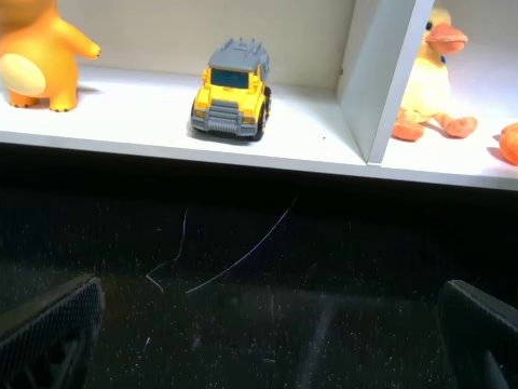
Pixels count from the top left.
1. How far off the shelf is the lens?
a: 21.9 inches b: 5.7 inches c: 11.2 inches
b: 5.7 inches
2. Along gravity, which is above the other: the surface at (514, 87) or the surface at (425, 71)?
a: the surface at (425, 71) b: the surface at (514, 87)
a: the surface at (425, 71)
